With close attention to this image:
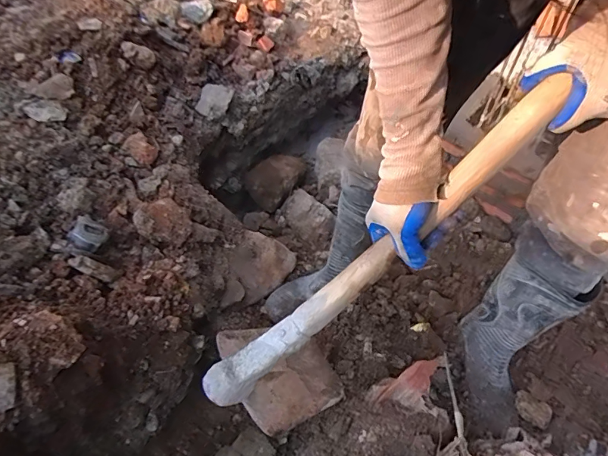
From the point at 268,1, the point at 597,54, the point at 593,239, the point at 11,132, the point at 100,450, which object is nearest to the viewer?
the point at 597,54

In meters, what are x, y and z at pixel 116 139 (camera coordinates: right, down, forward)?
(-0.417, -0.198, 0.939)

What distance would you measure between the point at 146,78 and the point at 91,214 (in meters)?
0.41

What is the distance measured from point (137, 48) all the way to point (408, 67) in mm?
807

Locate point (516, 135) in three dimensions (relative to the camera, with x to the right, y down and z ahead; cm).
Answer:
(22.4, -9.8, 44.8)

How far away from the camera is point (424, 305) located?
0.94 m

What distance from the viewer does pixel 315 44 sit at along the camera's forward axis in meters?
1.34

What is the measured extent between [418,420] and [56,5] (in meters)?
1.23

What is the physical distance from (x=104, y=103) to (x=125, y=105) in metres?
0.05

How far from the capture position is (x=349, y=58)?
134.1cm

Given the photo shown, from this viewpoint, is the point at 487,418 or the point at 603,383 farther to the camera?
the point at 603,383

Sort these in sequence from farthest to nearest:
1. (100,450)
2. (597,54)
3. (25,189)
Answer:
1. (25,189)
2. (100,450)
3. (597,54)

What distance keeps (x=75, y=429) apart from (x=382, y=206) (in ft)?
1.66

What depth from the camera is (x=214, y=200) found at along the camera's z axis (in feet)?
3.35

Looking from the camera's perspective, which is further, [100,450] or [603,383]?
[603,383]

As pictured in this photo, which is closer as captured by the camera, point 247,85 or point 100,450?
point 100,450

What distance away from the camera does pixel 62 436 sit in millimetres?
557

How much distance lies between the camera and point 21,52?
39.28 inches

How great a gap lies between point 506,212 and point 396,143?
82.1 centimetres

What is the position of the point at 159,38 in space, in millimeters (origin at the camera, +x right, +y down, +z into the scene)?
(-369, -484, 1083)

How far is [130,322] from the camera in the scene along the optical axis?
0.67 metres

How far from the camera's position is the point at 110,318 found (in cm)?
66.1

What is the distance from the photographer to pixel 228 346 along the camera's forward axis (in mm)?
645
